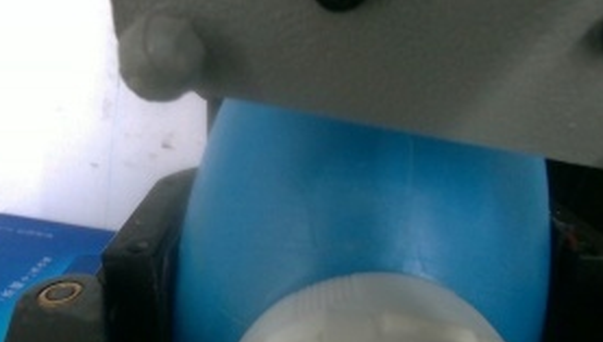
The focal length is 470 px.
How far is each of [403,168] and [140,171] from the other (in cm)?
32.2

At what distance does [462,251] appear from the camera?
7.0 centimetres

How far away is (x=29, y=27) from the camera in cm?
32.9

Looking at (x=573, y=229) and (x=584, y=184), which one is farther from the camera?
(x=584, y=184)

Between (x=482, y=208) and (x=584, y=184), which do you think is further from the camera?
(x=584, y=184)

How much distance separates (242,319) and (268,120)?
0.030 metres

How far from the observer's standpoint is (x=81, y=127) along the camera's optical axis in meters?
0.349

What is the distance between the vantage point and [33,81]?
33.9cm

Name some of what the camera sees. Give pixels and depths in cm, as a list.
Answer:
- blue bottle (351, 203): 6.9 cm

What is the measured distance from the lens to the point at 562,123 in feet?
0.178

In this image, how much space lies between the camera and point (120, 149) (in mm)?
355

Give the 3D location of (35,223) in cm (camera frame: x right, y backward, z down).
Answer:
(-20.6, -36.0, 4.0)

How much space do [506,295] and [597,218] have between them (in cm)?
46.9

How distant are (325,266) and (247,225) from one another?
0.013 metres

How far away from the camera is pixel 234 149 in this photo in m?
0.075

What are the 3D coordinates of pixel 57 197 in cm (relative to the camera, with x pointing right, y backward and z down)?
(-19.1, -36.4, 2.0)

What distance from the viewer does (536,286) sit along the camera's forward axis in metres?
0.077
